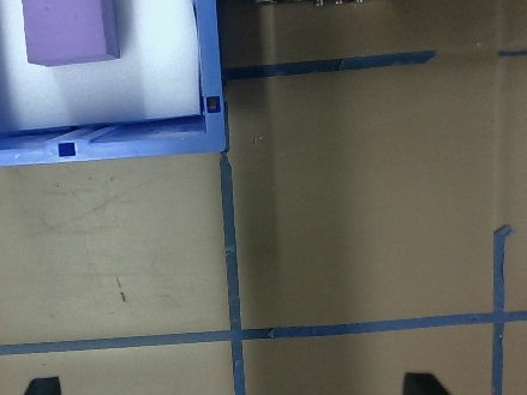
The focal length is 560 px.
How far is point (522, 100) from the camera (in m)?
0.474
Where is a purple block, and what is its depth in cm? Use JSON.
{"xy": [70, 25], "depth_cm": 39.4}
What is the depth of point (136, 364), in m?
0.529
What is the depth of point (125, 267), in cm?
51.4
